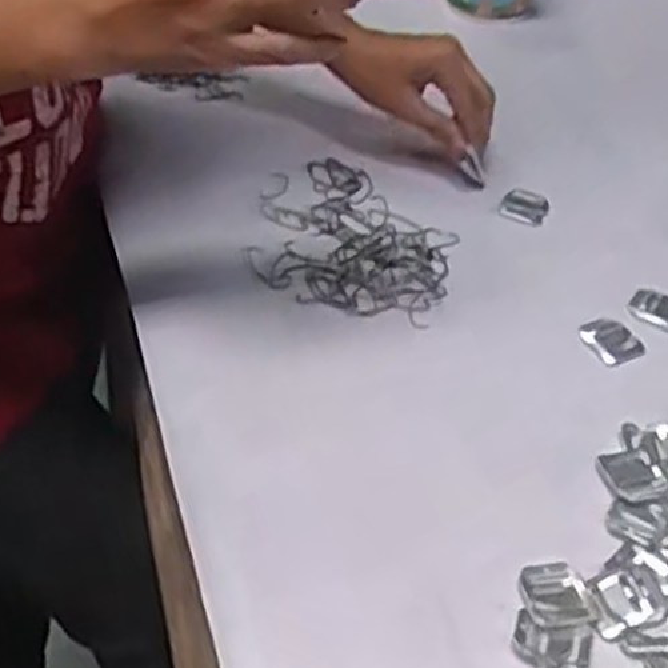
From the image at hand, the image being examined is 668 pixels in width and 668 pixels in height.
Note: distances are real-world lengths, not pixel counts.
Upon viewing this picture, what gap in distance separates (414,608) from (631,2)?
72.6 centimetres

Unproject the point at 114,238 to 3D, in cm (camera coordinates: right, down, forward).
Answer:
(-13.4, -5.9, 64.8)

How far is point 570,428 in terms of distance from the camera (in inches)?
22.45

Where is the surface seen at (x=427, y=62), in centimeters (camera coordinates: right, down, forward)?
(6.1, -17.9, 68.7)

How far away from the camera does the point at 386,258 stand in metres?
0.66

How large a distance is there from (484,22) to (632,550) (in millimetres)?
566

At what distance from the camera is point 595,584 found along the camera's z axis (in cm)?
49.3

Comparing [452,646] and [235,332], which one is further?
[235,332]

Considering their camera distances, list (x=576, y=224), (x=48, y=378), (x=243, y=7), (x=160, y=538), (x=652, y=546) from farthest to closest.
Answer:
(x=576, y=224), (x=48, y=378), (x=160, y=538), (x=652, y=546), (x=243, y=7)

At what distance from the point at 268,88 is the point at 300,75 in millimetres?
30

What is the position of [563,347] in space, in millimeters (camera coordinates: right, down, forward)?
(136, 8, 620)

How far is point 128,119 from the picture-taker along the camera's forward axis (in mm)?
747

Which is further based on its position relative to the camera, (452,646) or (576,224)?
(576,224)

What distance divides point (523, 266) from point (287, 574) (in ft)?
0.92

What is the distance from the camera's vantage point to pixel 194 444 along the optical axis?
1.733 ft

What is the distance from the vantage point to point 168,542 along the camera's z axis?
0.56m

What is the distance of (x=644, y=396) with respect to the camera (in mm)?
592

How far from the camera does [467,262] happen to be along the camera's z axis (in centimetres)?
67.2

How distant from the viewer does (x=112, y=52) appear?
463mm

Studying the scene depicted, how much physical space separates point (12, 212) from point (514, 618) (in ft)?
1.18

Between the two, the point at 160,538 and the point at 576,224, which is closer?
the point at 160,538

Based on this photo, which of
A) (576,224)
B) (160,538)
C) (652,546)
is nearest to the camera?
(652,546)

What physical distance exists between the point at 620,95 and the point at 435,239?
0.27 m
